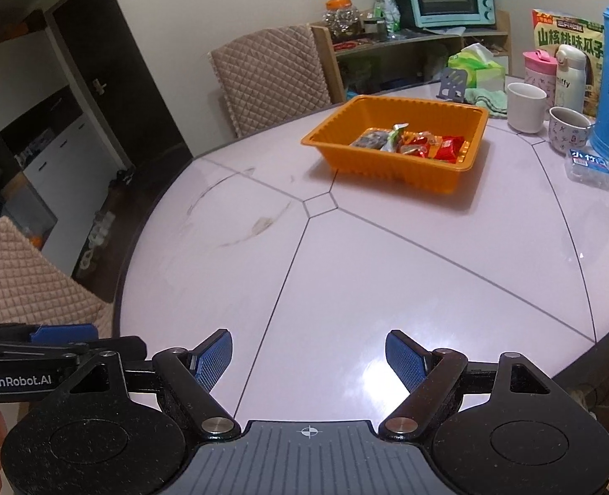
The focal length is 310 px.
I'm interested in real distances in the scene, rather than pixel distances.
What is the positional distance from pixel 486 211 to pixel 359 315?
23.7cm

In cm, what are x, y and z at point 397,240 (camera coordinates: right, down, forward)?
(12.1, -1.0, 39.6)

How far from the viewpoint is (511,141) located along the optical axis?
0.48m

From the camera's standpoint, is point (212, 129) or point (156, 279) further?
point (212, 129)

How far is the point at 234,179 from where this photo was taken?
2.040 feet

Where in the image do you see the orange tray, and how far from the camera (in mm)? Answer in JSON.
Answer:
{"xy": [398, 167], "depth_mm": 437}

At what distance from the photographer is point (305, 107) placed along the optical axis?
1.28m

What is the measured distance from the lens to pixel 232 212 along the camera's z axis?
54.2cm

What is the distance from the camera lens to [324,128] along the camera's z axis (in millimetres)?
532

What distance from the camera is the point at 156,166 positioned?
2838 millimetres

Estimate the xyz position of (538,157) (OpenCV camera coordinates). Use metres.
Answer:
(0.420, -0.168, 0.433)

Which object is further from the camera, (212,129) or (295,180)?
(212,129)

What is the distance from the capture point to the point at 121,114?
2.60 m

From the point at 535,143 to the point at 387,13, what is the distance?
1088 millimetres

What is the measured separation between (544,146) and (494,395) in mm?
614

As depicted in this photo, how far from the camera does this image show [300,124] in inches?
28.51

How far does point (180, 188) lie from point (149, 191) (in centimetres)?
212.9

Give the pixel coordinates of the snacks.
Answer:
[410, 143]

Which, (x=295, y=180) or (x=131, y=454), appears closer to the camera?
(x=131, y=454)
